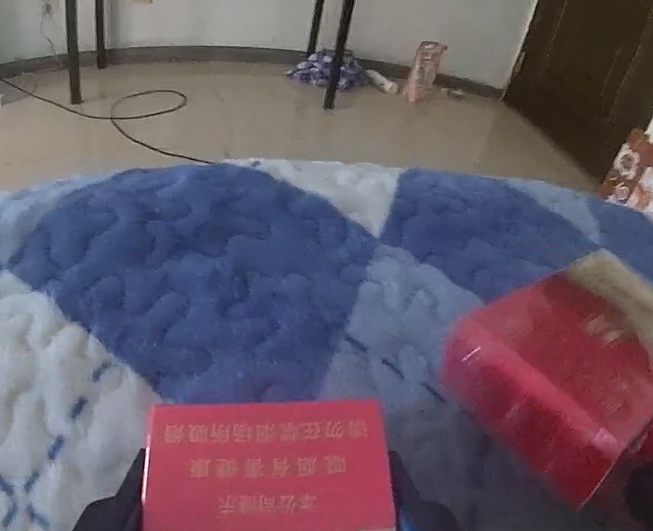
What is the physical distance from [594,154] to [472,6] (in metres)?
0.787

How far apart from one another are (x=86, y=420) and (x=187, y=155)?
1033mm

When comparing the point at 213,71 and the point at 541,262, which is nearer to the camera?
the point at 541,262

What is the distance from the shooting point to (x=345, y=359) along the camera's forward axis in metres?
0.143

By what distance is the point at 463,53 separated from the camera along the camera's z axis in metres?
1.828

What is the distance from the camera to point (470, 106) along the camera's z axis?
1.812 meters

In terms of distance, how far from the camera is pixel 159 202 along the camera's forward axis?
166mm

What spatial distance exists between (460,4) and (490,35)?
21.9 centimetres

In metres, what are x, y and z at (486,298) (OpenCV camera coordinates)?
(0.065, 0.011, 0.177)

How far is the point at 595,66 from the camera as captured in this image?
1.444 meters

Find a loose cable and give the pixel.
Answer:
(151, 107)

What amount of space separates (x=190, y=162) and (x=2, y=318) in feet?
3.206

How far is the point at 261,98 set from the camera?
138.5 cm

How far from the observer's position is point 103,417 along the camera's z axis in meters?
0.109

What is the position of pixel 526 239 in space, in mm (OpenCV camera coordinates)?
(100, -16, 213)

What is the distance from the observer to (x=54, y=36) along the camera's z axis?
52.30 inches

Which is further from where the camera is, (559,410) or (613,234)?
(613,234)

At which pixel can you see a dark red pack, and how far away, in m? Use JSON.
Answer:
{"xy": [569, 376], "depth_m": 0.098}

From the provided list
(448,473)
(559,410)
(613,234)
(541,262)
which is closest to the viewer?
(559,410)
